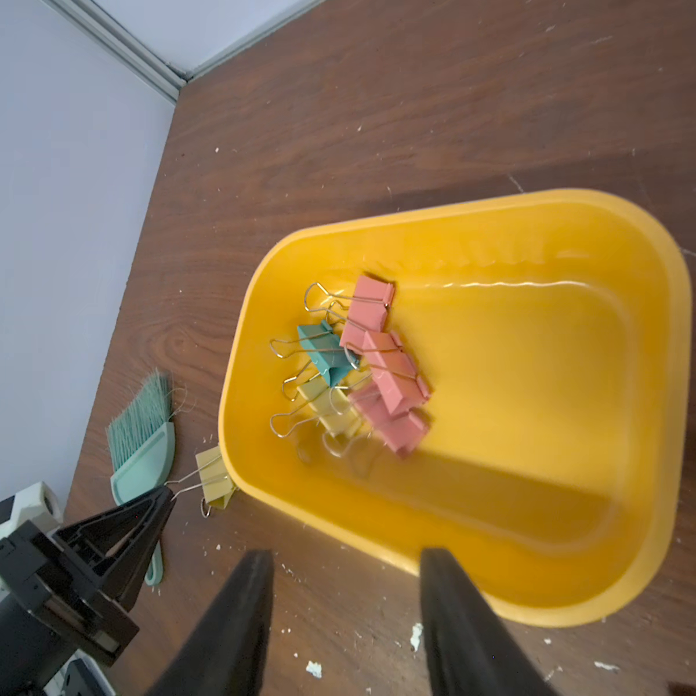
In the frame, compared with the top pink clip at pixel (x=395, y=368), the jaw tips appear lower.
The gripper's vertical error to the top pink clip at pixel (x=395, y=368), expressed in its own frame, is 37 mm down.
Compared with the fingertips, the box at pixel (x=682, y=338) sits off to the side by 124 mm to the right.
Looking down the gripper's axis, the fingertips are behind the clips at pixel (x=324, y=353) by 202 mm.
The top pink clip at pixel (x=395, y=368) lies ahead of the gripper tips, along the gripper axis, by 164 mm.
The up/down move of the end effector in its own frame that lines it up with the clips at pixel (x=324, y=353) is 47 mm down.
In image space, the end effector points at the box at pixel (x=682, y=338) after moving up.
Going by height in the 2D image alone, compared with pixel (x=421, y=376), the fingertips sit lower.
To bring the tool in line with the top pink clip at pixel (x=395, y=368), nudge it right.
